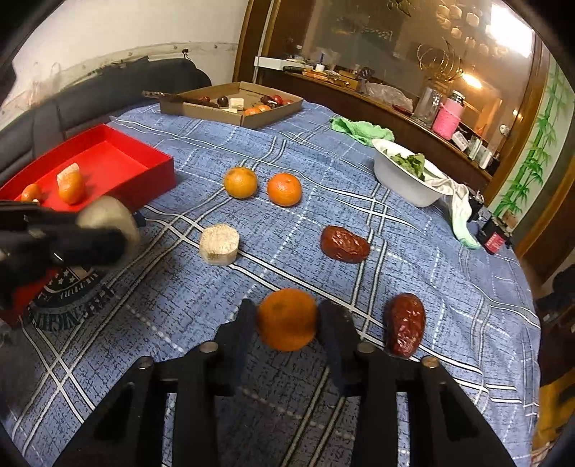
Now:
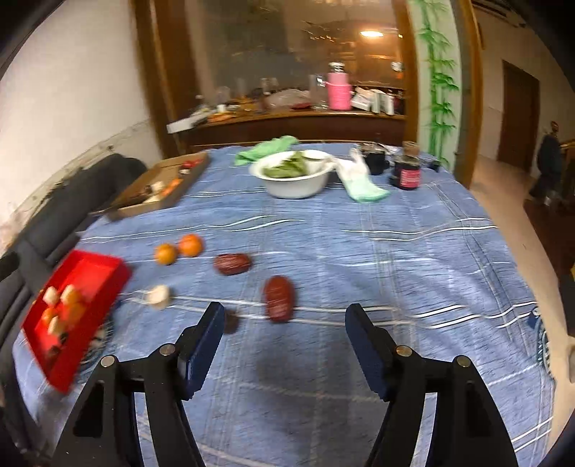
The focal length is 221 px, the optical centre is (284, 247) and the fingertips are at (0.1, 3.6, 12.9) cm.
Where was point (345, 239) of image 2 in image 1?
[461, 280]
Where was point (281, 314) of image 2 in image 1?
[409, 350]
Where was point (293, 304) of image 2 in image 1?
[420, 339]
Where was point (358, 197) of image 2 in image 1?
[461, 237]
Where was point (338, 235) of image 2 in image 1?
[454, 272]
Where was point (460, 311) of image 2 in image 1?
[513, 393]
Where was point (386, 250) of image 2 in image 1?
[486, 310]
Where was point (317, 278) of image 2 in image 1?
[435, 313]
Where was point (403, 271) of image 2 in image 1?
[488, 337]
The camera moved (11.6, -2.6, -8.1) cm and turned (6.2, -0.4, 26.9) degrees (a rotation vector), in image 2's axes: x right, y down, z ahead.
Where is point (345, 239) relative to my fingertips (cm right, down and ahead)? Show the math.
Match in image 1: (461, 280)
Lens distortion: too large to triangulate
Depth ~ 26.7 cm
Right of the camera ~ 7.6 cm
Down from the camera ~ -1.0 cm
From the fingertips = (right, down, depth) - fingertips = (7.6, -1.0, 26.7) - (0.1, 3.6, 12.9) = (7.5, -4.6, 13.8) cm
Between the fingers? no
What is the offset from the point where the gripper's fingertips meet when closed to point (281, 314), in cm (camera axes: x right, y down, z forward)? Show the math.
Match in image 1: (409, 350)
Lens distortion: too large to triangulate
Depth ~ 19.6 cm
Right of the camera ~ -0.2 cm
Down from the camera ~ 6.1 cm
From the fingertips = (right, down, depth) - fingertips = (-0.2, 6.1, 19.6) - (0.1, 3.6, 12.9) = (-0.3, 2.5, 6.7) cm
Between the fingers? no
